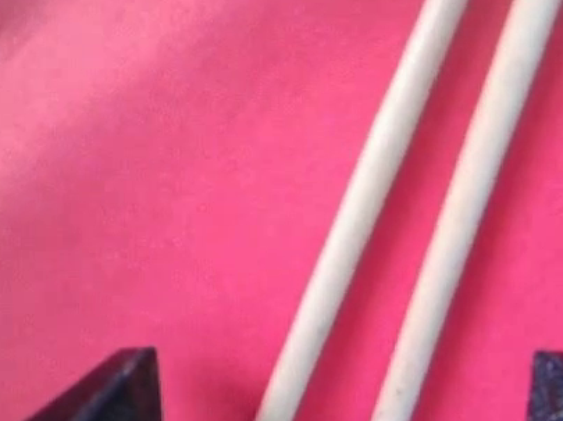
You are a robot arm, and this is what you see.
1. Is the spot at (x=442, y=361) farther from the camera than the spot at (x=524, y=43)? Return a boolean.
true
2. The spot at (x=492, y=199) — depth, in centimeters? Roughly is fine. Leave out the unit.
12
3. What's the depth of the spot at (x=382, y=86) in this frame, in centimeters? Roughly is fine. Leave out the unit.
12
4. Give me the direct distance from the spot at (x=382, y=86) to the spot at (x=492, y=199). Answer in centimeters. Roughly is fine. Leave out the unit.
3
5. distance from camera to the spot at (x=313, y=197), in centimeters? Roughly is fine. Leave out the unit.
12
